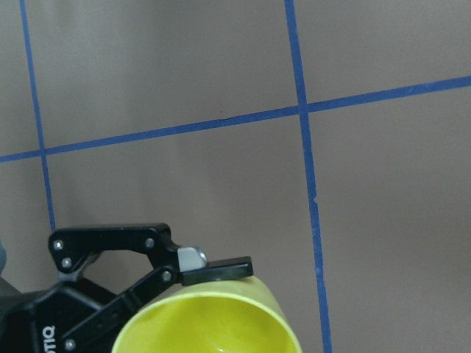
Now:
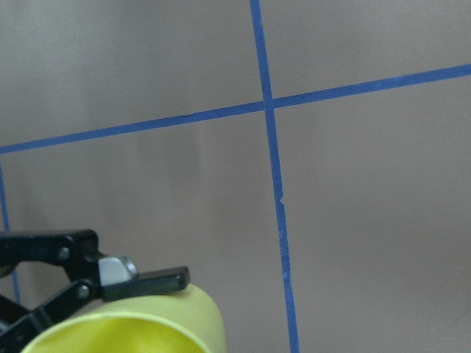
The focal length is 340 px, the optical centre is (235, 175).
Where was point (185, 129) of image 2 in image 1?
[223, 132]
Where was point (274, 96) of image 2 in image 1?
[308, 101]
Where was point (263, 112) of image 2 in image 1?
[297, 116]
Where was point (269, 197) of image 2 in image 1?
[303, 196]
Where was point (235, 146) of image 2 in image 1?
[270, 148]
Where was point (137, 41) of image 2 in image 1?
[178, 49]
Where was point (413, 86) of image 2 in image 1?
[444, 91]
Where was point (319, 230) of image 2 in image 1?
[351, 228]
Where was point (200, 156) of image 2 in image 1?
[237, 157]
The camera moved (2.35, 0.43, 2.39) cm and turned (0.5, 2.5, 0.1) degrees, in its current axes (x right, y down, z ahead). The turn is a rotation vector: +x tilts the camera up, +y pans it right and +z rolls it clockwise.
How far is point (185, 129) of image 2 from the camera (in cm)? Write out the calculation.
Match in image 1: (223, 132)
Lens distortion: small
Without the rotation = (223, 132) rotated by (-0.5, -2.5, -0.1) degrees = (208, 135)
Shift in x = 208 - 185 = 23 px
Pixels from centre = 208 - 235 = -27 px
Depth = (focal length × move right - pixels from centre × move ahead) / shift = (340 × 2.35 - (-27) × 2.39) / 23 = (799 - (-64.53)) / 23 = 863.53 / 23 = 37.5 cm
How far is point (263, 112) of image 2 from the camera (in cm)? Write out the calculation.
Match in image 1: (297, 116)
Lens distortion: small
Without the rotation = (297, 116) rotated by (-0.5, -2.5, -0.1) degrees = (282, 119)
Shift in x = 282 - 263 = 19 px
Pixels from centre = 282 - 235 = 47 px
Depth = (focal length × move right - pixels from centre × move ahead) / shift = (340 × 2.35 - 47 × 2.39) / 19 = (799 - 112.33) / 19 = 686.67 / 19 = 36.1 cm
